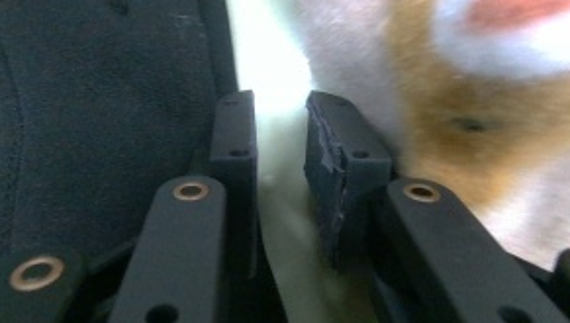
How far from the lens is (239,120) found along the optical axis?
0.287ft

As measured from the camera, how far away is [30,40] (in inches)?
3.22

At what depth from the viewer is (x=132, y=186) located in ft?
0.292

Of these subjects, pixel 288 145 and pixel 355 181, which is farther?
pixel 288 145

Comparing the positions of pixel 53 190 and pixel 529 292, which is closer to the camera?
pixel 529 292

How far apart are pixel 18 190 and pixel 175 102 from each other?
36 mm

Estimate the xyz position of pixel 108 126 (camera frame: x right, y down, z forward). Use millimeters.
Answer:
(-37, -7, 86)

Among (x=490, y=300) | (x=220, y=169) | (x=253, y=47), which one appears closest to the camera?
(x=490, y=300)

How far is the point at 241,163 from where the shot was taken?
7.8 cm

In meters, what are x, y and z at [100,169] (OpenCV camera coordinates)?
(-0.038, 0.002, 0.086)

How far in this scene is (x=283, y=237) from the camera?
10.0 cm

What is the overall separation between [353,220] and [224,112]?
35mm

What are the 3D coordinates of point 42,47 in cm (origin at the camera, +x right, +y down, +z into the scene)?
(-5.0, -2.3, 8.2)

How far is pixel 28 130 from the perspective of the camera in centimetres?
8.2

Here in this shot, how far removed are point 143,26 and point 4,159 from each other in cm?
3.9

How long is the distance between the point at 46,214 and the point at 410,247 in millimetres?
70

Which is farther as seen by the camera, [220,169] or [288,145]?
[288,145]

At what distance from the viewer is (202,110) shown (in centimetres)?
9.4

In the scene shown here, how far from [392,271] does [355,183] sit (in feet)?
0.054

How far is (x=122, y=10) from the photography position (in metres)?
0.087

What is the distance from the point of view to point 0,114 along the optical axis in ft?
0.266

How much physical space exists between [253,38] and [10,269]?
0.068 meters

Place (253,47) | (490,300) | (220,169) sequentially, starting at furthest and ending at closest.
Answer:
(253,47) → (220,169) → (490,300)
